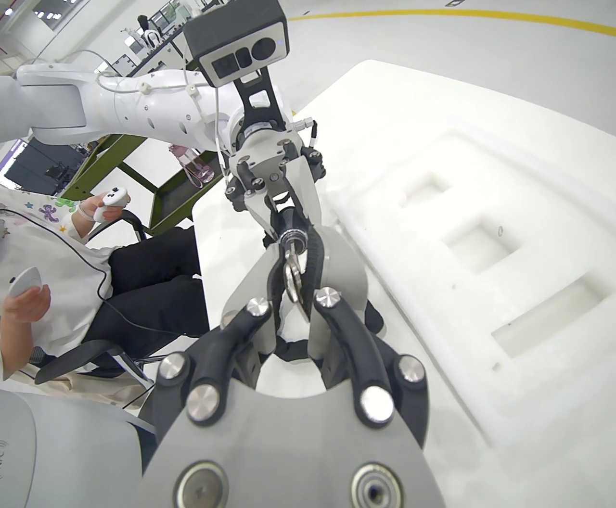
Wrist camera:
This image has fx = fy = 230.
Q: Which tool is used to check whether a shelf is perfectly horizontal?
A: A spirit level
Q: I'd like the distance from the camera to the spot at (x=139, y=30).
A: About 398.7 centimetres
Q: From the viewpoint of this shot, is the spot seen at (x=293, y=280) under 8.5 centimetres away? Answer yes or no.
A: No
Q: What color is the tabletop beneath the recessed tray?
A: White
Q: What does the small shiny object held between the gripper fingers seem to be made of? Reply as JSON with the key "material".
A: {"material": "metal"}
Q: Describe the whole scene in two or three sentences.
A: Two robot grippers meet over a white table, with a small shiny metallic object between them. A white tray with rectangular recesses lies on the right. On the left, a seated person in a light top and dark trousers holds a white handheld controller in each hand.
